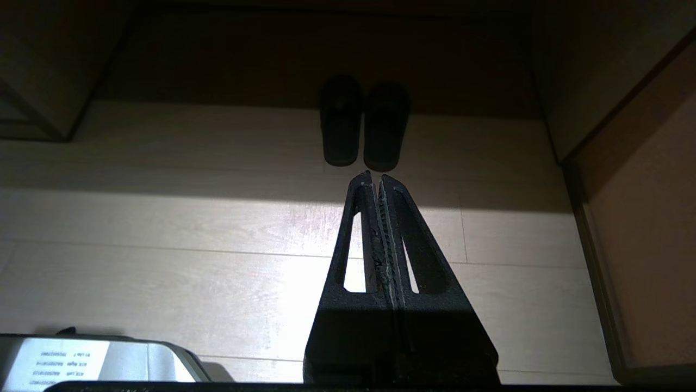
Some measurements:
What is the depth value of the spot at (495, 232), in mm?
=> 747
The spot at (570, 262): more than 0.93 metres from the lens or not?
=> No
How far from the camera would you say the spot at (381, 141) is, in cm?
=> 81.3
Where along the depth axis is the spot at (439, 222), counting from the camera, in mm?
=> 755
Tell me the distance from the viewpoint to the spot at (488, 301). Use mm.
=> 683
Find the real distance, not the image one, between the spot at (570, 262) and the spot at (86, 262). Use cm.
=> 100.0
